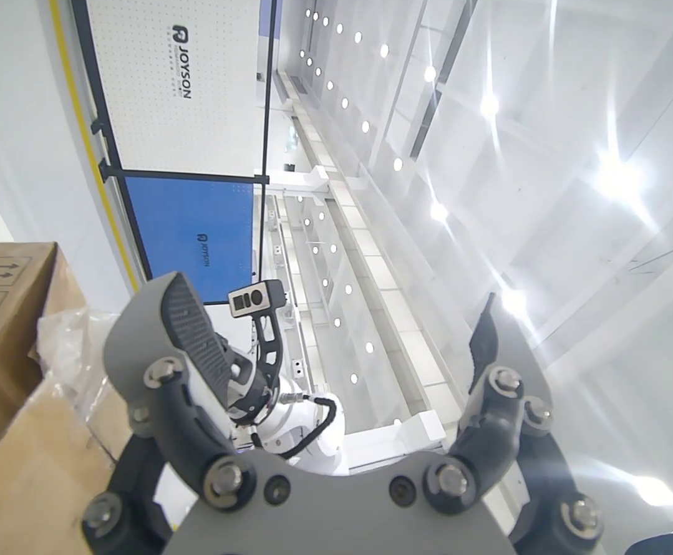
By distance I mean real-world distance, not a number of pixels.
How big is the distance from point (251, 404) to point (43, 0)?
7.102ft

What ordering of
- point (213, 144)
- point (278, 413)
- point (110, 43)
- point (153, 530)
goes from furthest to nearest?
point (213, 144) > point (110, 43) > point (278, 413) > point (153, 530)

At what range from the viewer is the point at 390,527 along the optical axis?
0.167 feet

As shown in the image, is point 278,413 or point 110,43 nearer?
point 278,413

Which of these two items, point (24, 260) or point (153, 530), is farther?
point (24, 260)

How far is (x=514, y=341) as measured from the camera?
0.090 m

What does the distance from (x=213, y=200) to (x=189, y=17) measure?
3.912 feet

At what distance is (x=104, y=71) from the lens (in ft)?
5.537

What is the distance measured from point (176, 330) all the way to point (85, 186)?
7.711 feet

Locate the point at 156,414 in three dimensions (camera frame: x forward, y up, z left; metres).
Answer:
(0.064, -0.030, 0.040)

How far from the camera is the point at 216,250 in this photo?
9.130 feet

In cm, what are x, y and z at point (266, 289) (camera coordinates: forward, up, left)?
(34.3, -1.3, 7.9)

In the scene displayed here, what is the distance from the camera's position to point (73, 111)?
1.632 meters

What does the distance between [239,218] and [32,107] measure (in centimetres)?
147.1

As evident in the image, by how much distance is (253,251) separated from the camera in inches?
116.38

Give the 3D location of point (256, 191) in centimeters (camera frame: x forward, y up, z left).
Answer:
(253.5, 73.0, 67.5)

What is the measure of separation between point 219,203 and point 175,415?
104.93 inches

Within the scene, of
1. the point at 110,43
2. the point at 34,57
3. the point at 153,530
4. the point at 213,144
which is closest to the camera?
the point at 153,530

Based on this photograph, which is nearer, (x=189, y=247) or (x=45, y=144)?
(x=45, y=144)

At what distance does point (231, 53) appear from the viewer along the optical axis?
5.859ft

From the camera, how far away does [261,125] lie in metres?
2.205

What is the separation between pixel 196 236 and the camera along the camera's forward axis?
2.633 metres

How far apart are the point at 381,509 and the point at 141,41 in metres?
2.398
